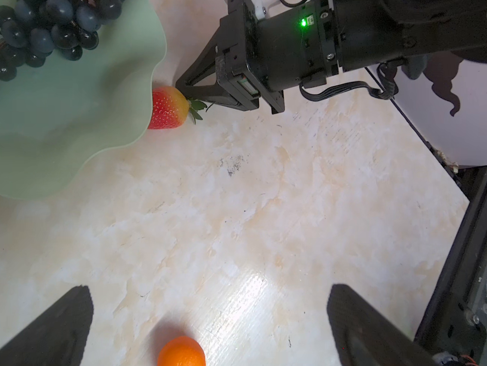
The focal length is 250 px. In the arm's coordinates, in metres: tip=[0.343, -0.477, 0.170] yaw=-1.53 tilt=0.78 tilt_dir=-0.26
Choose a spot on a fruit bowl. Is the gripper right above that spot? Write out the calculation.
Fruit bowl: at (142, 60)
Where the gripper would land: (159, 261)
Offset right in the picture ≈ -0.029 m
Offset up in the picture ≈ 0.159 m
Picture right, in the arm's axes = (cos(yaw), sin(yaw)) = (cos(-1.53), sin(-1.53)) = (0.041, -0.999)
Picture up, in the arm's axes = (-sin(yaw), cos(yaw)) = (0.999, 0.041)
Move = offset right × picture right + offset up × picture up = -0.029 × (0.041, -0.999) + 0.159 × (0.999, 0.041) = (0.158, 0.035) m
Goal = tip + move = (0.343, -0.477) + (0.158, 0.035) = (0.501, -0.442) m
Length of the move = √(0.158² + 0.035²) = 0.162 m
Lined up (within 0.02 m)? 0.162 ≥ 0.02, so no
